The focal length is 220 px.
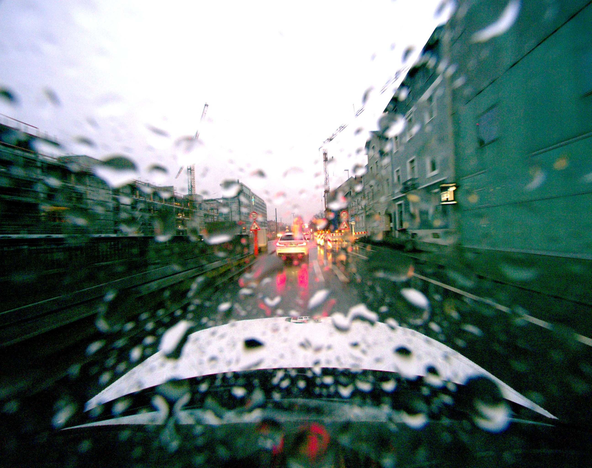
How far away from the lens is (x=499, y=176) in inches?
470

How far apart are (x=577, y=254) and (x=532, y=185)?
3399 millimetres

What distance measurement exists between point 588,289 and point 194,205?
36.9m

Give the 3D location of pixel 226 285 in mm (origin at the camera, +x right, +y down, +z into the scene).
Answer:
(-2170, 1535, 6560)

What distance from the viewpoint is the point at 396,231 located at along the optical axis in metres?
25.5

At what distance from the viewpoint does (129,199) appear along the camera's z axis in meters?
57.2

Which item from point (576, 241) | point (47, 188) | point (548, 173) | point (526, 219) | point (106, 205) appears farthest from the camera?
point (106, 205)

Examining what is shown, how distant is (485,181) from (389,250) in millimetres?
6671

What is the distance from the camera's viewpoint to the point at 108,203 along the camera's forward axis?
5103 cm

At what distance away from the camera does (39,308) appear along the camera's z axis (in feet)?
8.41

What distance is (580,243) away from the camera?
853 cm

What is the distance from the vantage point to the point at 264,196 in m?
15.9

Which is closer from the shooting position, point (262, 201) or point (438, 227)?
point (262, 201)

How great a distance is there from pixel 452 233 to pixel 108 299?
60.3 ft

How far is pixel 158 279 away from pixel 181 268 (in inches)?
33.3

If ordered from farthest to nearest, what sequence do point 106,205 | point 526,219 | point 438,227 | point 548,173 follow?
point 106,205 → point 438,227 → point 526,219 → point 548,173

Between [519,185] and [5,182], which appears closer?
[519,185]

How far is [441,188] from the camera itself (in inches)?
594

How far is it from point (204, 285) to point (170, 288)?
140 cm

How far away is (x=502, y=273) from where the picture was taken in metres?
7.12

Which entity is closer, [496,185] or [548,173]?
[548,173]

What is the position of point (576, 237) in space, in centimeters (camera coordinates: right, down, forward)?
(1078, 17, 864)

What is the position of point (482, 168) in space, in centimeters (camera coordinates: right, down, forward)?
(1073, -375, 1304)
